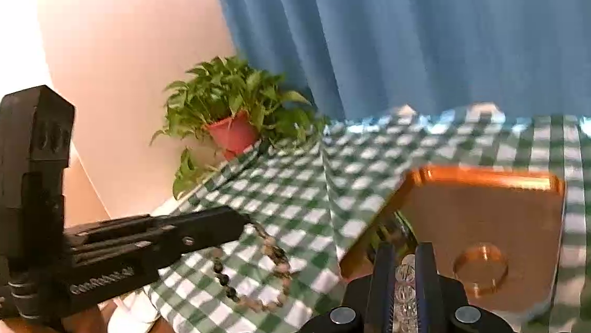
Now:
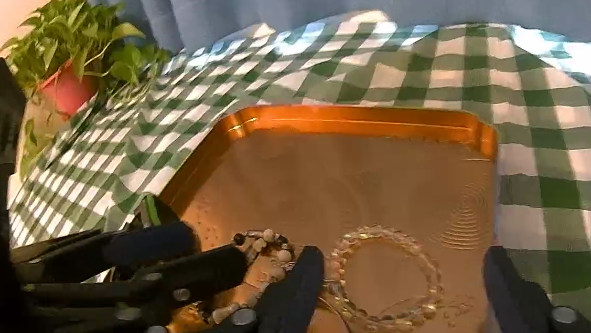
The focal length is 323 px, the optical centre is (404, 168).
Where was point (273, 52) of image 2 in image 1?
[423, 130]
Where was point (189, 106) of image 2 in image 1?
[367, 161]
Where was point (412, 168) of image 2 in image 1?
[524, 200]
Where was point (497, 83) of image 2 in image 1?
[568, 156]
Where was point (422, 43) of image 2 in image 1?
[525, 132]
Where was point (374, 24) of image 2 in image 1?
[490, 114]
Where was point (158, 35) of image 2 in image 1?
[319, 104]
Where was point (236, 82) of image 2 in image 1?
[402, 148]
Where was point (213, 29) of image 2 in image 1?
[368, 107]
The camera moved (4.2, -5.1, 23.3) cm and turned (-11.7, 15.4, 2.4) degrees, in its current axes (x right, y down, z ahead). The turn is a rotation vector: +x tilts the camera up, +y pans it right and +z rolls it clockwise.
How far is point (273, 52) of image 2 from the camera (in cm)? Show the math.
In image 1: (423, 130)
Lens distortion: too large to triangulate
Estimated depth ≈ 43.5 cm
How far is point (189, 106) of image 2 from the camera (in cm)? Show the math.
In image 1: (367, 161)
Lens distortion: too large to triangulate
Estimated depth ≈ 35.2 cm
